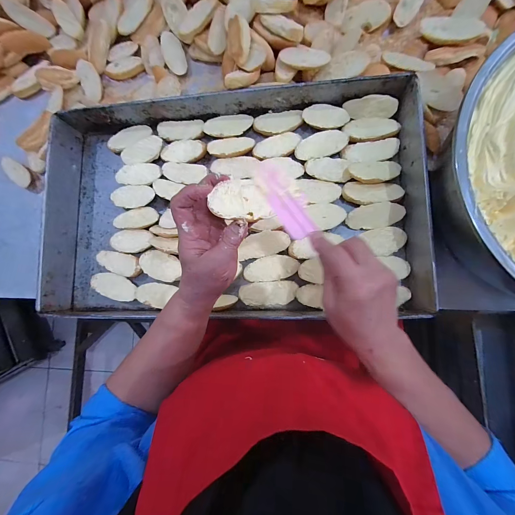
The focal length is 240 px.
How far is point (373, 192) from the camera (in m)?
0.387
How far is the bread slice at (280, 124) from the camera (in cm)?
42.7
